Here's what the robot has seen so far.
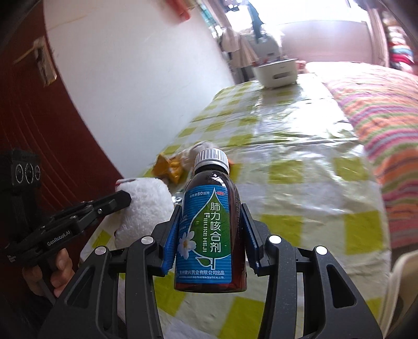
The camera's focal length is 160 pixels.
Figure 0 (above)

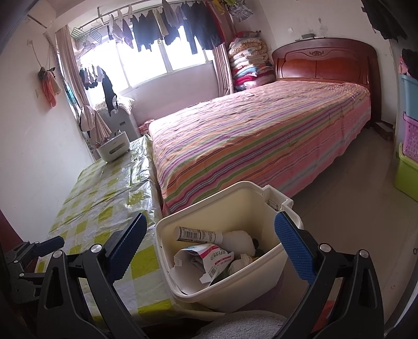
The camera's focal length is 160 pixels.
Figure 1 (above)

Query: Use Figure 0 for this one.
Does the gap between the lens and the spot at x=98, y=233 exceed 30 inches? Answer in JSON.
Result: {"answer": false}
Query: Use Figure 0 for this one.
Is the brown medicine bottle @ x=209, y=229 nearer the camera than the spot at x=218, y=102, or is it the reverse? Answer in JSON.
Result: {"answer": "brown medicine bottle @ x=209, y=229"}
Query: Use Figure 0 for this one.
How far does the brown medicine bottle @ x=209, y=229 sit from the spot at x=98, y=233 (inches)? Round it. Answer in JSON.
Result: {"answer_in": 15}
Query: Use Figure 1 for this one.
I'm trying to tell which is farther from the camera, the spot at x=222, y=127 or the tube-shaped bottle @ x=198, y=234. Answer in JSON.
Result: {"answer": "spot at x=222, y=127"}
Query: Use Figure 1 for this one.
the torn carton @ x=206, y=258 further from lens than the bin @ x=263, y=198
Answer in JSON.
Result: {"answer": false}
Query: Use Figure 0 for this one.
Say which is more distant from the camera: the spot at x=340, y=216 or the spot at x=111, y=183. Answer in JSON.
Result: {"answer": "spot at x=111, y=183"}
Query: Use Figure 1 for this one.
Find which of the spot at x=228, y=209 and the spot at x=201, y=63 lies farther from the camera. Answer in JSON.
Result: {"answer": "spot at x=201, y=63"}
